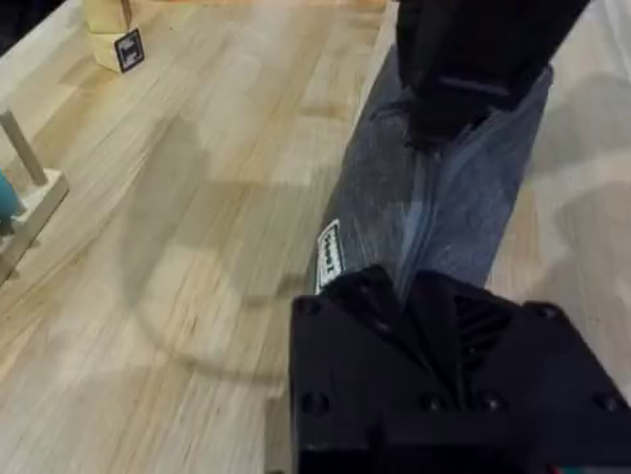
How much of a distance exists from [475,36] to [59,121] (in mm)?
324

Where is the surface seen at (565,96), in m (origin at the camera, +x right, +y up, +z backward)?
(0.211, 0.119, -0.423)

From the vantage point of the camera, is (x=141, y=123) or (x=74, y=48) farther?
(x=74, y=48)

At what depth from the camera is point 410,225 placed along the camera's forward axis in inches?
8.17

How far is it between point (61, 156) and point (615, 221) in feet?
1.270

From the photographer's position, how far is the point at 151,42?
1.419ft

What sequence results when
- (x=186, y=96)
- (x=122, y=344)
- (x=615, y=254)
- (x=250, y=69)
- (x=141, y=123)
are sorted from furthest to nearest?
(x=250, y=69) → (x=186, y=96) → (x=141, y=123) → (x=615, y=254) → (x=122, y=344)

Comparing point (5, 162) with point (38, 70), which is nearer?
point (5, 162)

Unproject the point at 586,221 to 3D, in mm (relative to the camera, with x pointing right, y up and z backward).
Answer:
(181, 10, -335)

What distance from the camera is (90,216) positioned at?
30.2 cm

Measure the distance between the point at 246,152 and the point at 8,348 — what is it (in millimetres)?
197

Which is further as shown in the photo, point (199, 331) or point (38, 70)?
point (38, 70)

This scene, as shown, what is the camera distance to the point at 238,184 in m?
0.329

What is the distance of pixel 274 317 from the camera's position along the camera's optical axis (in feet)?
0.879

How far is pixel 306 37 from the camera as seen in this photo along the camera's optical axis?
0.454m

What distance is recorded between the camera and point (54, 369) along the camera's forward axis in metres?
0.239

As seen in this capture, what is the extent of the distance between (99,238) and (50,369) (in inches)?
3.37

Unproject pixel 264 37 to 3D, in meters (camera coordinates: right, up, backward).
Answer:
(-0.048, 0.187, -0.449)

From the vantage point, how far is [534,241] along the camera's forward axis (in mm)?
320

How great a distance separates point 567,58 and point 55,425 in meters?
0.500

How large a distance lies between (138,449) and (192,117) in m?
0.245

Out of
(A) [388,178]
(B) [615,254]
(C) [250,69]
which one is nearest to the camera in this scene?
(A) [388,178]

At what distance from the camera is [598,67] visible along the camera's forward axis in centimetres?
45.5
